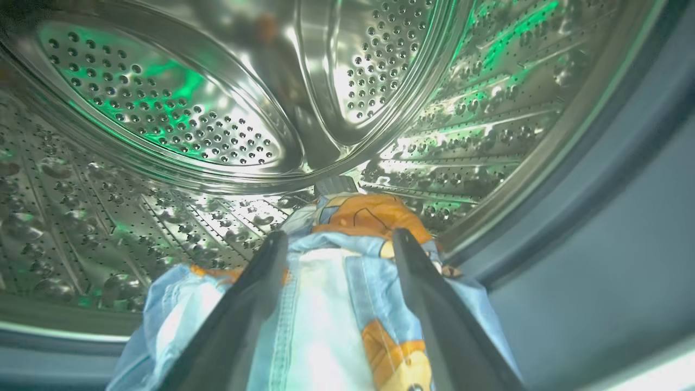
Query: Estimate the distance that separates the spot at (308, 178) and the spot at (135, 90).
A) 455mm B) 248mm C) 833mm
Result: B
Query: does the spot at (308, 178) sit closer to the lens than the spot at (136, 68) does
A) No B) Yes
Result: A
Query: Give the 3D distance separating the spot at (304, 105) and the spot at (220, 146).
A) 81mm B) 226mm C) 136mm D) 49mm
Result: C
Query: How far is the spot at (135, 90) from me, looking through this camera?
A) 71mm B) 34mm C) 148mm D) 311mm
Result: D
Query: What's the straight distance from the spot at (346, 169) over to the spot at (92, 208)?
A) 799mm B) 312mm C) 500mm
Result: B
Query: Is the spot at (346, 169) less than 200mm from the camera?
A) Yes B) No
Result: B
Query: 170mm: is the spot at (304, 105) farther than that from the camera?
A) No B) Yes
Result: B
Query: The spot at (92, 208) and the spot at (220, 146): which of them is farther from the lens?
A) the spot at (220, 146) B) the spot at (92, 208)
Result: A
